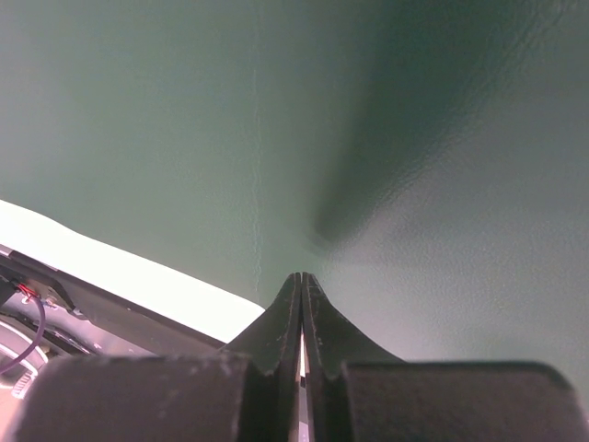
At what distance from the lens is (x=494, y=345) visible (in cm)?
19.6

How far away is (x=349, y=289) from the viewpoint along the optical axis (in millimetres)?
202

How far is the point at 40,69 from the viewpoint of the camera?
16.0 cm

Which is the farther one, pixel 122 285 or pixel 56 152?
pixel 122 285

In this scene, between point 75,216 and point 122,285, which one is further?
point 122,285

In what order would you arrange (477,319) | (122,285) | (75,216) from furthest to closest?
(122,285) > (75,216) > (477,319)

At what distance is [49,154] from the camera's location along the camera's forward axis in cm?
20.8

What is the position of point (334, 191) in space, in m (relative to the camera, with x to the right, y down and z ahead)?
(0.012, -0.017, 0.154)

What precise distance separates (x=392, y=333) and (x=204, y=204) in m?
0.133

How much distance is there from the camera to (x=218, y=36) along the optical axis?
0.397ft

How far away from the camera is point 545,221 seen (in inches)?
5.15

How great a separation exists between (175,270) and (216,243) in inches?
2.65

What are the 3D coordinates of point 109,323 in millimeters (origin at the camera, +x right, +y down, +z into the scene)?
(-240, 110, 434)

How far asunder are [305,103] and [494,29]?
61mm

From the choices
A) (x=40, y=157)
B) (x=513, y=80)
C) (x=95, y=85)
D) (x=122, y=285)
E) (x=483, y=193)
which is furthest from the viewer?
(x=122, y=285)

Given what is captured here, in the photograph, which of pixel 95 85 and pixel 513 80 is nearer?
pixel 513 80

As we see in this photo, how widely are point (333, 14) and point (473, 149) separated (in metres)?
0.062

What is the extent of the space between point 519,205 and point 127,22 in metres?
0.157

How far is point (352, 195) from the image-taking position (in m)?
0.152

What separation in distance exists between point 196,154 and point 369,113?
84mm

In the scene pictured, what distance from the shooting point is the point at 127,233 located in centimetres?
24.6

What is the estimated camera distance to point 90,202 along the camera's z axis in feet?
0.762

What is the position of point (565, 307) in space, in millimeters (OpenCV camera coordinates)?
(112, 32, 158)
